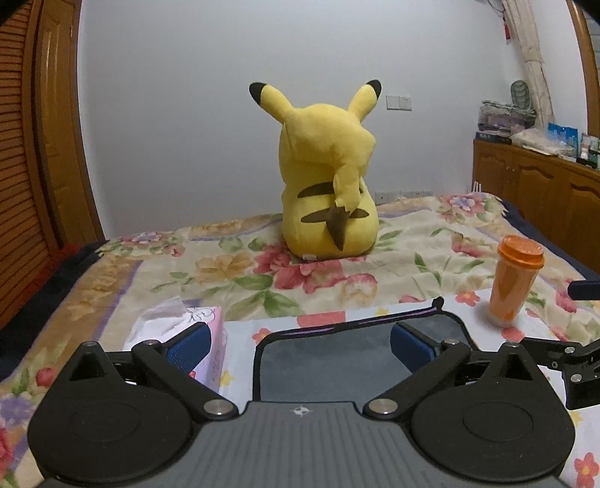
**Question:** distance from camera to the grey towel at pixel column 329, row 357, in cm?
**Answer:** Roughly 34.4 centimetres.

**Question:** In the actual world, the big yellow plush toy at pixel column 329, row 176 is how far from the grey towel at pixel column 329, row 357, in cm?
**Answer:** 38.2 centimetres

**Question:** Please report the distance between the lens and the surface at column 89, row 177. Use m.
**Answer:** The depth is 1.322 metres.

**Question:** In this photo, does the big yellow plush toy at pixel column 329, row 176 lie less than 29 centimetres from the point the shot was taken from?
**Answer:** no

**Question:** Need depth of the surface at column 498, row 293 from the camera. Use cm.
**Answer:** About 35.3 centimetres from the camera.

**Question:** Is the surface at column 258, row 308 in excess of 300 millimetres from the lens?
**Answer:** yes

